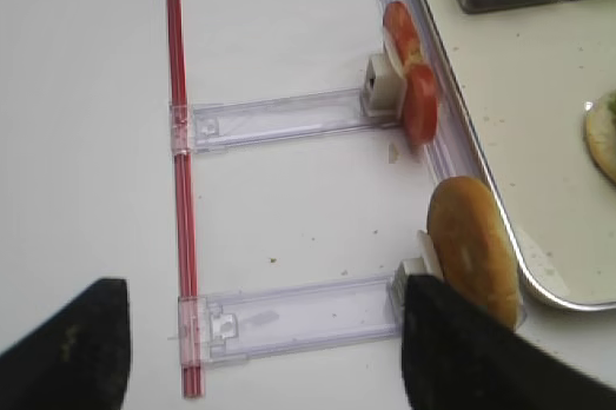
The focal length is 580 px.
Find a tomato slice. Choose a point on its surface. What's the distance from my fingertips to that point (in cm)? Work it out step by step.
Where the fingertips would meet: pixel (267, 316), depth ≈ 12.1 cm
Tomato slice: pixel (422, 98), depth ≈ 33.4 cm
Forward = object depth − fingertip depth = 33.4 − 12.1 = 21.3 cm
Right of the fingertips ≈ 9.1 cm
Down from the fingertips ≈ -7.7 cm
Distance = √(forward² + right² + down²) = √(21.3² + 9.1² + (-7.7)²) = 24.4 cm
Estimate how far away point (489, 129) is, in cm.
38.1
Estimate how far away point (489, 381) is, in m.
0.080
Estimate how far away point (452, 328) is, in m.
0.093
